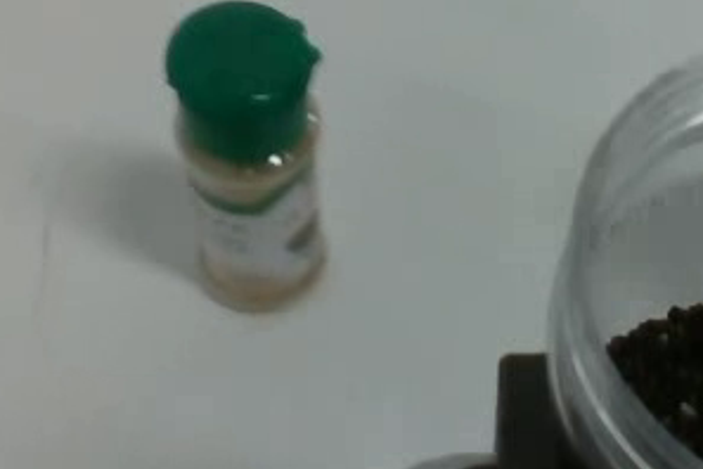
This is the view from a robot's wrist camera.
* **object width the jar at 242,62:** 3 cm
